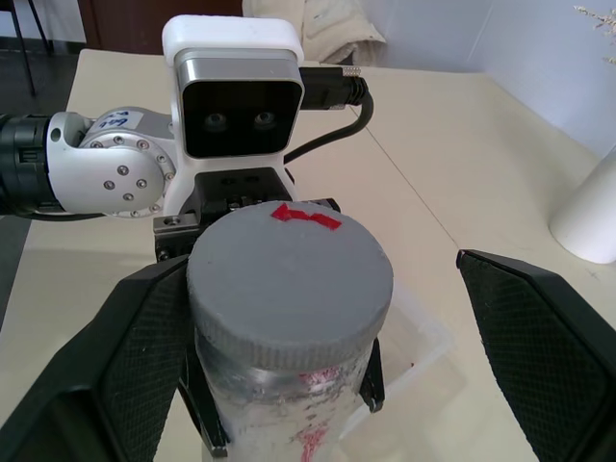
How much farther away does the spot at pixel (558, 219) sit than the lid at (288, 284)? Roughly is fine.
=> around 15 in
